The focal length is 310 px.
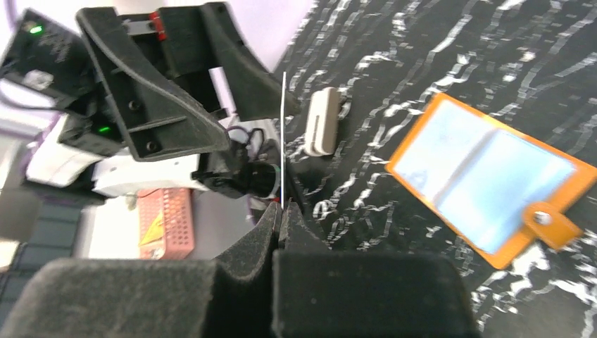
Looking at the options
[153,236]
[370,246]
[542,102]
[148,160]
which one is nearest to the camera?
[148,160]

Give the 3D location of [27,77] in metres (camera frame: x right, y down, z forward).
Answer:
(-0.209, -0.073, 0.232)

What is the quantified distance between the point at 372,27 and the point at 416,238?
31.7cm

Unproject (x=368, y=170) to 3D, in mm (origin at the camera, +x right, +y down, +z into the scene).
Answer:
(90, -2, 396)

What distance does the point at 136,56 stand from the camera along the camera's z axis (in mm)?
189

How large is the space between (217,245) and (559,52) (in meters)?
0.662

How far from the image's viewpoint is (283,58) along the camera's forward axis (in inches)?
26.11

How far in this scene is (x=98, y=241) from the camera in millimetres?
2176

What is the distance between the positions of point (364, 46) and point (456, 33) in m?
0.147

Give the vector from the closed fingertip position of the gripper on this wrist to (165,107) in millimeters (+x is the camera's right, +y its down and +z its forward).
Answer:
(-79, -59, 47)

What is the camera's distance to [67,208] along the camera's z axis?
2290 millimetres

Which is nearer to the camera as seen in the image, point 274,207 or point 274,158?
point 274,207

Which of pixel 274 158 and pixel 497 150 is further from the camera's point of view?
pixel 274 158

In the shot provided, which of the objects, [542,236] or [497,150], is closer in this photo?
[542,236]

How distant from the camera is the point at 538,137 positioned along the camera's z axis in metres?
0.256

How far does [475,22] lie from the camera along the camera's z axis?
1.072 ft

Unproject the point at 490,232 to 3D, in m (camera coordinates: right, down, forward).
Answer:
(0.162, 0.051, 0.257)

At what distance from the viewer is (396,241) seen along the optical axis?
0.339 metres

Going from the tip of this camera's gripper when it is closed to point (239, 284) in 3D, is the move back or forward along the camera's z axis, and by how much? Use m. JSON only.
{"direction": "back", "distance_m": 0.106}

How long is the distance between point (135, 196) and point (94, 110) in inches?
48.33

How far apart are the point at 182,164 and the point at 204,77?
239 mm

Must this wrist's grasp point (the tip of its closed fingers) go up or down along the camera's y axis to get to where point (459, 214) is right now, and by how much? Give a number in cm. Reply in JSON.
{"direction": "down", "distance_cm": 2.2}

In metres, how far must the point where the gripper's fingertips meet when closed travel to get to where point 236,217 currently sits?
0.537

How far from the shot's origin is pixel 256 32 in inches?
26.19

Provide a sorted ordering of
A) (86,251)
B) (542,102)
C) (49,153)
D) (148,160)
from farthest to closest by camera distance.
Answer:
(86,251) → (49,153) → (542,102) → (148,160)

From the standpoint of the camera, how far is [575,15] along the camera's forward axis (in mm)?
257

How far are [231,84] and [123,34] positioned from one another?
0.089m
